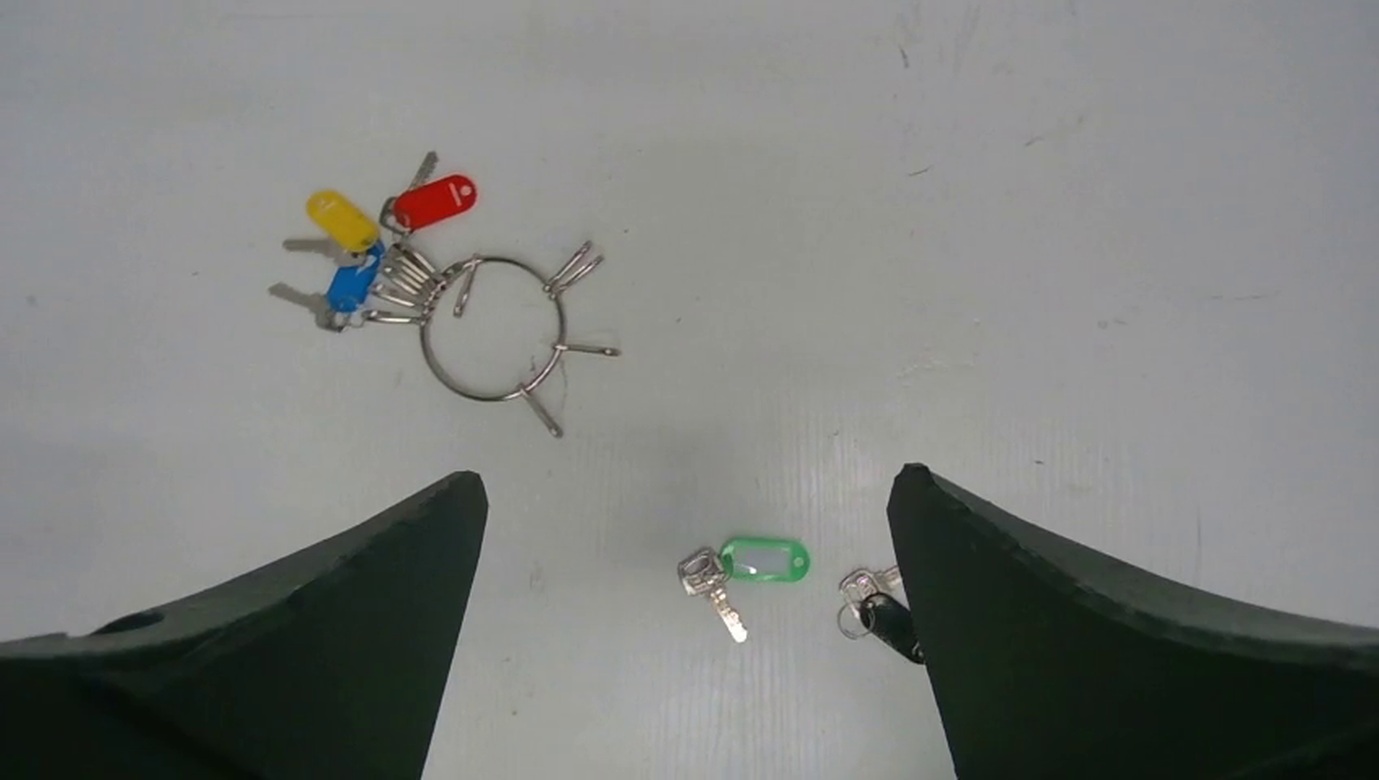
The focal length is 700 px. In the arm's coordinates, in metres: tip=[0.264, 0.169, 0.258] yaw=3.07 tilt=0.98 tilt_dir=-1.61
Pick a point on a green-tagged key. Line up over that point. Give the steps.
Green-tagged key: pixel (758, 559)
Spot straight below the gripper: (711, 470)
Error right in the picture ≈ 0.026 m
Error up in the picture ≈ -0.048 m
Picture right, in the arm's axes = (cos(yaw), sin(yaw)) = (cos(3.07), sin(3.07)) = (-0.997, 0.072)
Picture up, in the arm's axes = (-sin(yaw), cos(yaw)) = (-0.072, -0.997)
Move = error right × picture right + error up × picture up = 0.026 × (-0.997, 0.072) + (-0.048) × (-0.072, -0.997) = (-0.022, 0.050) m
Goal = tip + move = (0.264, 0.169) + (-0.022, 0.050) = (0.242, 0.219) m
Distance to move = √((-0.022)² + 0.050²) = 0.055 m
Lined up to begin with (within 0.02 m)? 0.055 ≥ 0.02, so no
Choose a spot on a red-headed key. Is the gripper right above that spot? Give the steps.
Red-headed key: pixel (443, 199)
Spot straight below the gripper: (711, 470)
Error right in the picture ≈ -0.154 m
Error up in the picture ≈ 0.157 m
Picture right, in the arm's axes = (cos(yaw), sin(yaw)) = (cos(3.07), sin(3.07)) = (-0.997, 0.072)
Picture up, in the arm's axes = (-sin(yaw), cos(yaw)) = (-0.072, -0.997)
Move = error right × picture right + error up × picture up = -0.154 × (-0.997, 0.072) + 0.157 × (-0.072, -0.997) = (0.142, -0.168) m
Goal = tip + move = (0.264, 0.169) + (0.142, -0.168) = (0.406, 0.001) m
Distance to move = √(0.142² + (-0.168)²) = 0.220 m
Lined up (within 0.02 m)? 0.220 ≥ 0.02, so no
